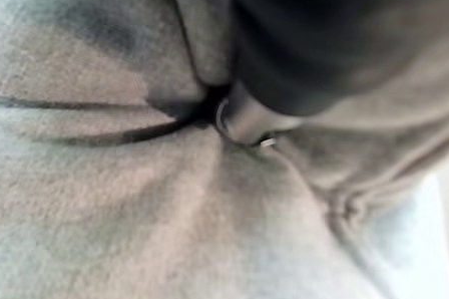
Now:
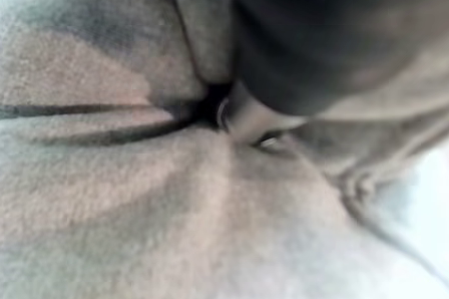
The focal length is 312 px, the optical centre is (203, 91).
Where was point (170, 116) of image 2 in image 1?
moved
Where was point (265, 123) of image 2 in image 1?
moved
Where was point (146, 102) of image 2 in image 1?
moved
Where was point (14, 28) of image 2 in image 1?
moved
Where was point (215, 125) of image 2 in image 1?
moved
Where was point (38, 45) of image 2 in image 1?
moved
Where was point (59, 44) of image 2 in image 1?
moved
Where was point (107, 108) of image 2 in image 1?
moved
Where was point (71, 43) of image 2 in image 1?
moved
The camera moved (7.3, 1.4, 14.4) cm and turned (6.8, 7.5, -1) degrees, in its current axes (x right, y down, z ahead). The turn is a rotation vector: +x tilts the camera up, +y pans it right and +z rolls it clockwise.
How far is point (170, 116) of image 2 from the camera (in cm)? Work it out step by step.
In image 1: it moved, so can't triangulate
Depth by eye ≈ 8.4 cm
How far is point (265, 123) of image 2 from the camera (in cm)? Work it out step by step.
In image 1: it moved, so can't triangulate
Depth by eye ≈ 8.4 cm
